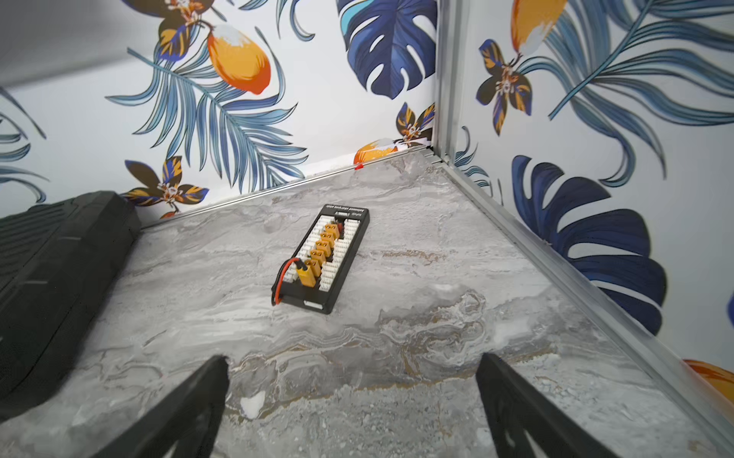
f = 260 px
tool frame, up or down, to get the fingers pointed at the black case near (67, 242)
Shift down.
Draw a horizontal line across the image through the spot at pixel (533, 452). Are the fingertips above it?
Yes.
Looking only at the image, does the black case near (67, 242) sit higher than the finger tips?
Yes.
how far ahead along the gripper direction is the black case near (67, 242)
About 8.2 in, forward only.
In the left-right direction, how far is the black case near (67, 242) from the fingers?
14.1 in left or so.
